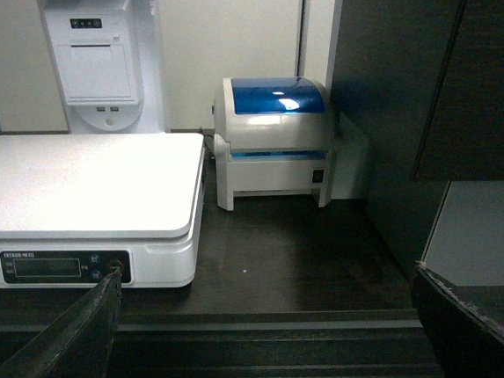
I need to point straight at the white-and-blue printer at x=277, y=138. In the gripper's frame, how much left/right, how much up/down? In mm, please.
52mm to the right; 96mm down.
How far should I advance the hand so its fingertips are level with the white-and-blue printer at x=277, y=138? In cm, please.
39cm.
